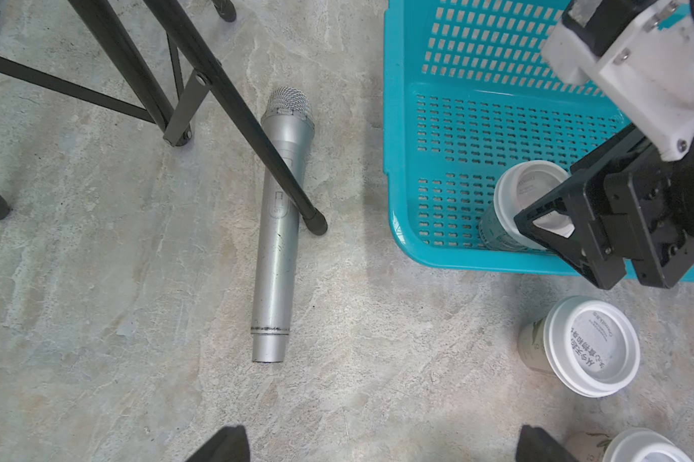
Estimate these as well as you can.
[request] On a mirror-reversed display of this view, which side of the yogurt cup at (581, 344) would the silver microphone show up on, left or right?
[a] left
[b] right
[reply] [b] right
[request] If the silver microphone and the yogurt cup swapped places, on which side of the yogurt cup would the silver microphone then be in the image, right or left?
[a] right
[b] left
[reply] [a] right
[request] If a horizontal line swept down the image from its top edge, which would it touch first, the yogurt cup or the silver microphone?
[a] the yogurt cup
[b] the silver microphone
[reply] [b] the silver microphone
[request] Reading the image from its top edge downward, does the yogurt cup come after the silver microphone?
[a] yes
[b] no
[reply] [a] yes
